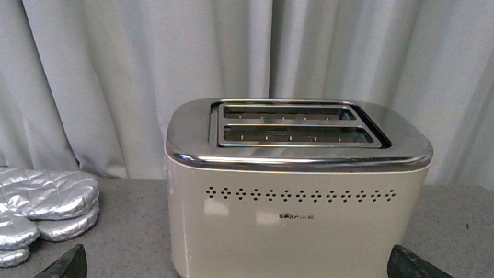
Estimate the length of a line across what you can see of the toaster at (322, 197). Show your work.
True size ≈ 23.1 cm
Endpoints: (168, 197), (417, 197)
Apparent size = 417 - 168 = 249 px
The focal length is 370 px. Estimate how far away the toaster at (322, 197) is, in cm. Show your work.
Distance from the camera = focal length * true size / apparent size = 370 * 23.1 / 249 = 34.3 cm
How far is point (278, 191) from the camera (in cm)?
32.4
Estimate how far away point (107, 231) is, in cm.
50.7
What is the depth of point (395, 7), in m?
0.48
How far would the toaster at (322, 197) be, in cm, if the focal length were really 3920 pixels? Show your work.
Distance from the camera = focal length * true size / apparent size = 3920 * 23.1 / 249 = 363.7 cm
